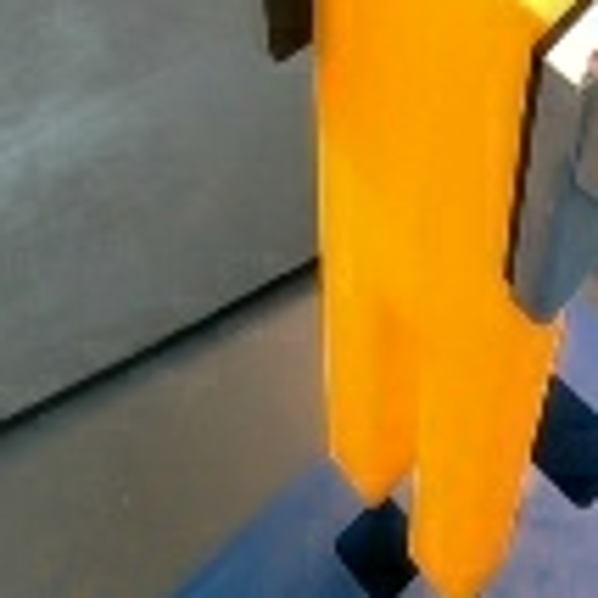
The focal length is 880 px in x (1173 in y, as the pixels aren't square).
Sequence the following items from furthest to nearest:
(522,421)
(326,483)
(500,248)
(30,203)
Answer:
(30,203) > (326,483) > (522,421) > (500,248)

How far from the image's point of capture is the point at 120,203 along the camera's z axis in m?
0.366

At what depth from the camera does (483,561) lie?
8.51 inches

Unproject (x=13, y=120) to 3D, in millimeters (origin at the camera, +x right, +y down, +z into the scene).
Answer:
(-111, -53, 355)

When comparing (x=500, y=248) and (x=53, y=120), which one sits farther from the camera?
(x=53, y=120)

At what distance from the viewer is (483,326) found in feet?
0.516

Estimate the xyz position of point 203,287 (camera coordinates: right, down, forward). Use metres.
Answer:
(-0.039, -0.004, 0.374)

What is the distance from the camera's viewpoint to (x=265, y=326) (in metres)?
0.379

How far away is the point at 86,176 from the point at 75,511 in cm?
10.1

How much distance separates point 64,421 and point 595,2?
283 mm

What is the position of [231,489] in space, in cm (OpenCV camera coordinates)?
(-2.5, 5.4, 33.5)

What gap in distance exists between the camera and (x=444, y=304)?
0.535 feet

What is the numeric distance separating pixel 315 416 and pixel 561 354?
4.01 inches

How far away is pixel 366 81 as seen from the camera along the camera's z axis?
0.492 ft

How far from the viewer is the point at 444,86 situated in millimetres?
134

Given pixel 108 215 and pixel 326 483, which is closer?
pixel 326 483

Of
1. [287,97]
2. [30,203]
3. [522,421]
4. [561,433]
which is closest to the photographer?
[522,421]

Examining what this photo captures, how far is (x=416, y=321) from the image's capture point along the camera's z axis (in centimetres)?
17.4

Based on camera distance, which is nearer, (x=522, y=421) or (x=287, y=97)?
(x=522, y=421)

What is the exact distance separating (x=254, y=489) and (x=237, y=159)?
0.364 feet

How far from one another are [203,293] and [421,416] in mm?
193

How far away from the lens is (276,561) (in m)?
0.263

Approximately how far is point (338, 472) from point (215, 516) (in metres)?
0.070
